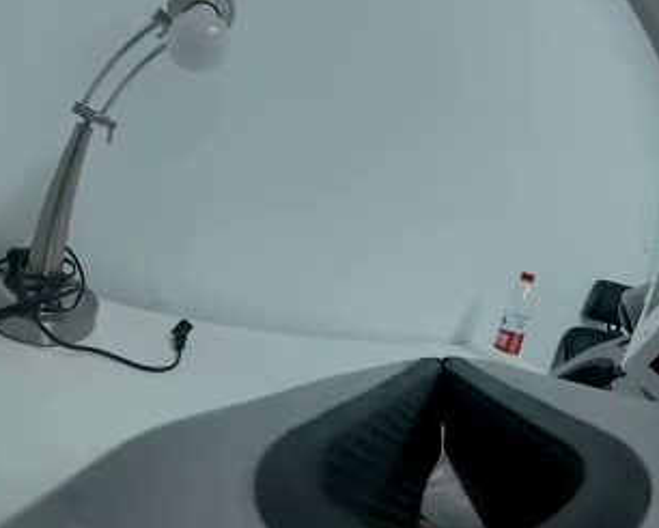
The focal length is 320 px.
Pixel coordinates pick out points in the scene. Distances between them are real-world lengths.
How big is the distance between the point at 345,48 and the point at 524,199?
607 millimetres

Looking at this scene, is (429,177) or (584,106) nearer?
(429,177)

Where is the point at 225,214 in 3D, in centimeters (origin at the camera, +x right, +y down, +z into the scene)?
(-17.5, -7.8, 55.7)

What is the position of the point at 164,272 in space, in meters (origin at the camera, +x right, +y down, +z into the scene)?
(-0.271, 0.020, 0.551)

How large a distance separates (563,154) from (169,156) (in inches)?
39.99

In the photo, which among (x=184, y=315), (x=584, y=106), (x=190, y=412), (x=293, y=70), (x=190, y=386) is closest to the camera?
(x=190, y=412)

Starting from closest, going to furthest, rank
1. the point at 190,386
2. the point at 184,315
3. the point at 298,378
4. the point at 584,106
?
the point at 190,386 → the point at 298,378 → the point at 184,315 → the point at 584,106

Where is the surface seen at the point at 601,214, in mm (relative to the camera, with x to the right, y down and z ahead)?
(1003, -153, 922)

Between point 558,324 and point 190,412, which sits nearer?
point 190,412

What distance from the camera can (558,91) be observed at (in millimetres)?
720

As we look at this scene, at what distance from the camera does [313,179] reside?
0.585 meters

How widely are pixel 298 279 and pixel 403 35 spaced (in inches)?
20.93

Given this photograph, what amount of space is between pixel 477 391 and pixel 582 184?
1141 mm

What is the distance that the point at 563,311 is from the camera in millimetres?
943

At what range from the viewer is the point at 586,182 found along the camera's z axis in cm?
84.8

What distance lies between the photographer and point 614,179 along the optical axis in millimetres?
914

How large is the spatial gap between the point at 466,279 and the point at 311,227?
1.334 ft

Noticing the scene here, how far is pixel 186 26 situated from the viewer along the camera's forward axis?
0.205 metres

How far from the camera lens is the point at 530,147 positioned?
72.9 centimetres

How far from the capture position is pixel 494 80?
25.28 inches

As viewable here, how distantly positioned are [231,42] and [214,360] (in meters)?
0.487

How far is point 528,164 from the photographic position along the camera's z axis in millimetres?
739
